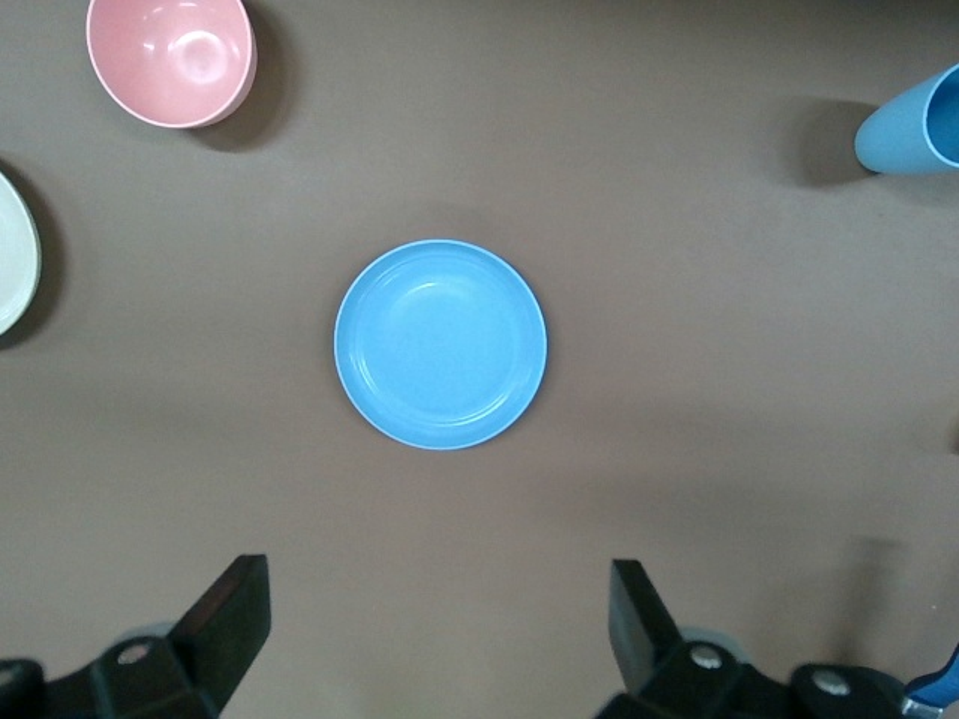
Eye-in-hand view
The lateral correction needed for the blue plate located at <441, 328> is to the left.
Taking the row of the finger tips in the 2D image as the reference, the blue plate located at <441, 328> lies above it.
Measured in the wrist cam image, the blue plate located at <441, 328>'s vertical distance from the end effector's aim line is 4.5 cm up.
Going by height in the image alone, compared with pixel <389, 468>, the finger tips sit lower.
